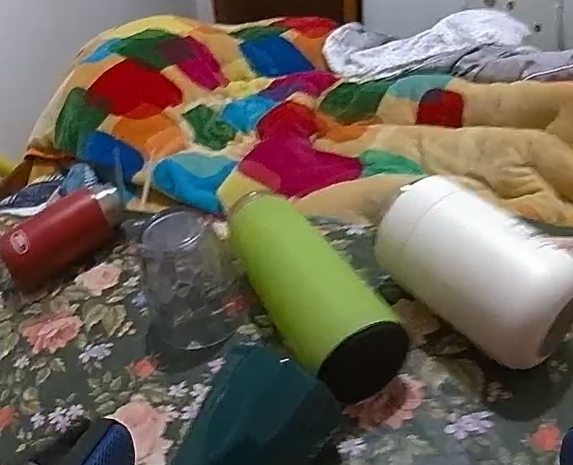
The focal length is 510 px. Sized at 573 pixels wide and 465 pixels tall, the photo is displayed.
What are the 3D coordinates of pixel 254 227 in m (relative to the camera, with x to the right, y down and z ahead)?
(-0.023, -0.004, 0.372)

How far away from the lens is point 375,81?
923 millimetres

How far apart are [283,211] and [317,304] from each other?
9.9 centimetres

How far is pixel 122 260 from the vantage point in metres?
0.46

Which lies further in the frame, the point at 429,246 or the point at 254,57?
the point at 254,57

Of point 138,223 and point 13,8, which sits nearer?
point 138,223

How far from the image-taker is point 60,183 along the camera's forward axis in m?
0.86

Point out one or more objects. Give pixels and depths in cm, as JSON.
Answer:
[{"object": "white canister", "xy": [478, 271], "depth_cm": 28.6}, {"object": "red bottle", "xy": [58, 238], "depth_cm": 43.3}, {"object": "patchwork blanket", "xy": [276, 110], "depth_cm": 80.3}, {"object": "green bottle", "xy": [313, 292], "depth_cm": 30.6}]

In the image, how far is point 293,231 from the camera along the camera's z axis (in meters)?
0.36

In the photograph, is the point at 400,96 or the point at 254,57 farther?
the point at 254,57

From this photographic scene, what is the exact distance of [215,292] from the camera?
1.133 ft

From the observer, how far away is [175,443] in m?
0.30

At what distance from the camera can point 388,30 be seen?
2090 millimetres

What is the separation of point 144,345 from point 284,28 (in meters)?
0.97

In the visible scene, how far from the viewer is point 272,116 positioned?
2.637ft

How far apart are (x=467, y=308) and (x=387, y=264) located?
72mm

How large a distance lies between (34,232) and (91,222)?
5.6 cm

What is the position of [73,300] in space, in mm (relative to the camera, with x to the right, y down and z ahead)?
(-191, 56, 425)
